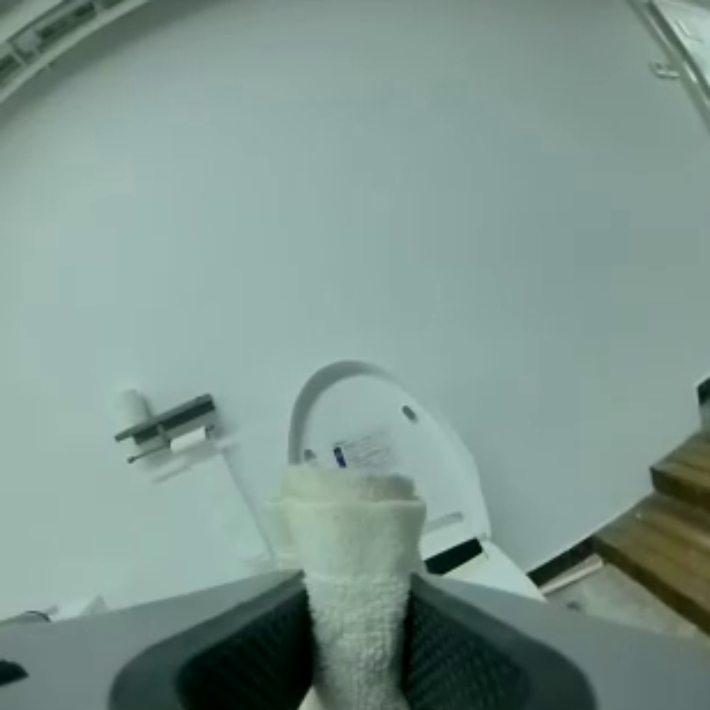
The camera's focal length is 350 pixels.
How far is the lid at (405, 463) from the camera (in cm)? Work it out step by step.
Actual span ≈ 54.9 cm
Edge pixels: (301, 389), (487, 522)
Span in the image = √((487 − 301)² + (522 − 389)²) = 229 px
Distance = focal length × actual span / span in the image = 350 × 54.9 / 229 = 83.9 cm
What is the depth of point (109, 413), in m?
0.937
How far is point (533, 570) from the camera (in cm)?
108.1
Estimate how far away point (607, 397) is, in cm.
103.6
